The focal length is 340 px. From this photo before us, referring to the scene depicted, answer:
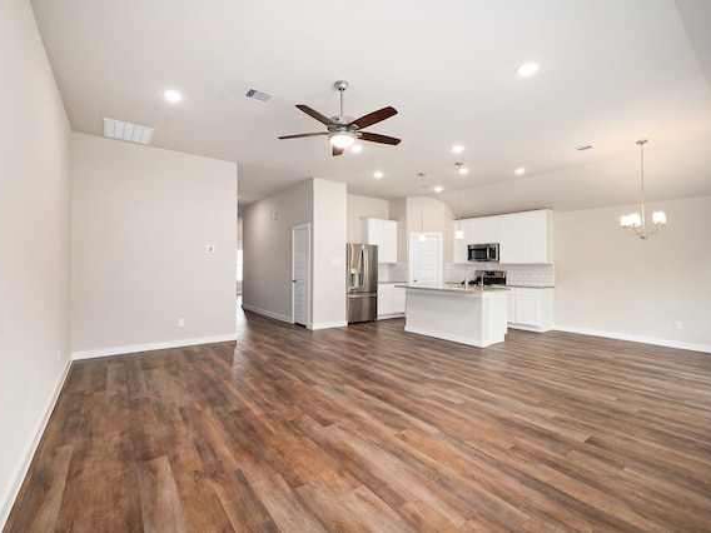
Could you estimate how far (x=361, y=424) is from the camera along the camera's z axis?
283 centimetres

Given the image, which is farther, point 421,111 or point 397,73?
point 421,111

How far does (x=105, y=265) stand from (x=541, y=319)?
7743 millimetres

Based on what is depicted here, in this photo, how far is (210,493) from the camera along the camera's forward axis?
1944mm

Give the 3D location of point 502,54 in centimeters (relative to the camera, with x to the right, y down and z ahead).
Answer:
(121, -176, 285)

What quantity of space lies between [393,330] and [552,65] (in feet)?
16.5

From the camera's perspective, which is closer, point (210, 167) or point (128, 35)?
point (128, 35)

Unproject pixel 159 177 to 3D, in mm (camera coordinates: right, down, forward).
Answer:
(-2995, -1365, 5065)

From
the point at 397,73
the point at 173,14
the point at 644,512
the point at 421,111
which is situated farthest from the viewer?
the point at 421,111

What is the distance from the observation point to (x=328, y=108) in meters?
3.79

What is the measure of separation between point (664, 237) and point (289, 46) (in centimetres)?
691

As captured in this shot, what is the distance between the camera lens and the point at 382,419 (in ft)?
9.63

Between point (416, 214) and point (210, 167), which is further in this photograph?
point (416, 214)

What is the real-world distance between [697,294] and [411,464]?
6.35 m

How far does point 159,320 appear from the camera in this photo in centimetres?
506

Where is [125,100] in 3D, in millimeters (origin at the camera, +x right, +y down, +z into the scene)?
(-2498, -1800, 3592)

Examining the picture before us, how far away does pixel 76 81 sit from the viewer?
127 inches

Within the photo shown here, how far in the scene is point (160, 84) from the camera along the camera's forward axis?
3257 mm

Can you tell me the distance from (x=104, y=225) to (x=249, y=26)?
12.1 feet

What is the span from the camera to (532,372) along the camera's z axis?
436 centimetres

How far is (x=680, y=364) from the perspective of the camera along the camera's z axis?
4.86 m

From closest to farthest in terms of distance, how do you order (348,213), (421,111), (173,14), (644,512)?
1. (644,512)
2. (173,14)
3. (421,111)
4. (348,213)

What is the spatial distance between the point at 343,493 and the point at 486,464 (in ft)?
3.29
